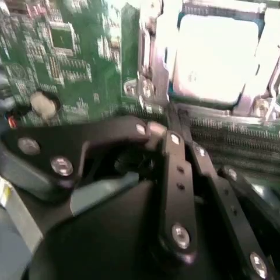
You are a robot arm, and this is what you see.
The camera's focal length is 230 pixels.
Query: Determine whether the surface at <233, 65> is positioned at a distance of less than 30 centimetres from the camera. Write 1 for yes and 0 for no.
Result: 1
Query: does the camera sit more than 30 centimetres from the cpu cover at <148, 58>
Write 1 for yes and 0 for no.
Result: 0
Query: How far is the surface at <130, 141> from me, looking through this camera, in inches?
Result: Looks like 4.1 inches.
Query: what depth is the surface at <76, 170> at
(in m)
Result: Maybe 0.074 metres.
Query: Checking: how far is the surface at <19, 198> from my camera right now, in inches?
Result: 2.8 inches or so.
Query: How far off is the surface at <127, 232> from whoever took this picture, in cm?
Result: I'd estimate 6.5 centimetres.
